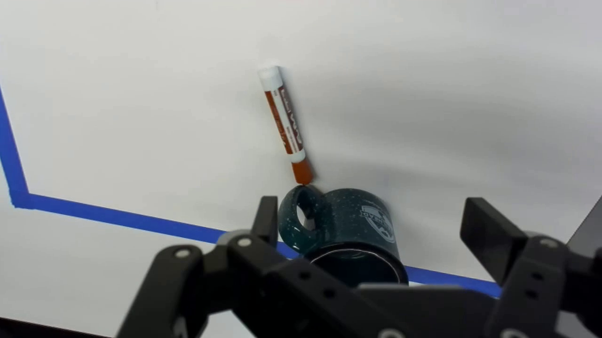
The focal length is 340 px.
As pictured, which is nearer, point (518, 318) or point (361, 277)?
point (518, 318)

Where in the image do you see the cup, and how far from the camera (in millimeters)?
[351,218], 311 millimeters

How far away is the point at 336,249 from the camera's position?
0.29 m

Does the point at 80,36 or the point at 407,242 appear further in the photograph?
the point at 407,242

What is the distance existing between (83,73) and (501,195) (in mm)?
427

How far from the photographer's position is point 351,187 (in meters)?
0.36

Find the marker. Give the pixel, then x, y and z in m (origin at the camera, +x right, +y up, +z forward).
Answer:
(285, 119), at (-0.017, 0.048, 0.320)

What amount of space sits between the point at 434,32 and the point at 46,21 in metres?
0.34

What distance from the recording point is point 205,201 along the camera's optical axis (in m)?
0.39

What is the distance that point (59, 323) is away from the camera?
532mm

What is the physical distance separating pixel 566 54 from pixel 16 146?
543 millimetres

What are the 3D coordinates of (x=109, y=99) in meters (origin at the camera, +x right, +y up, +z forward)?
(-0.192, 0.070, 0.342)

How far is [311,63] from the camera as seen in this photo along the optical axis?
304 millimetres

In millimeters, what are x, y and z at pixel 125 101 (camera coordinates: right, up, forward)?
(-175, 68, 341)

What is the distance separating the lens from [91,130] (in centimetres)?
36.1

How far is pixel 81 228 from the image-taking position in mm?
431

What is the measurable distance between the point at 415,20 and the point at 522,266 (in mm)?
238

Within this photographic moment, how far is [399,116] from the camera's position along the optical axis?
31.9 centimetres

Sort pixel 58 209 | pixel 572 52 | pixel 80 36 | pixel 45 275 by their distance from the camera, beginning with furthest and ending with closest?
1. pixel 45 275
2. pixel 58 209
3. pixel 80 36
4. pixel 572 52
